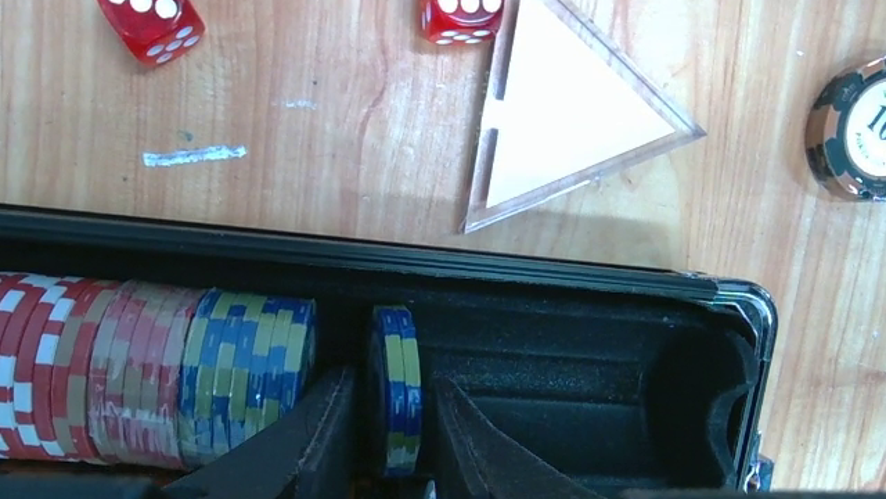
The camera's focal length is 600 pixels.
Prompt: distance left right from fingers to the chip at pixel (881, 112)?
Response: The left/right gap between the gripper fingers and the chip at pixel (881, 112) measures 5.3 inches to the right.

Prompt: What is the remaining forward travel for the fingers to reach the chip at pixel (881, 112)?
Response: Along the tool axis, the chip at pixel (881, 112) sits beyond the tool tip by 2.7 inches.

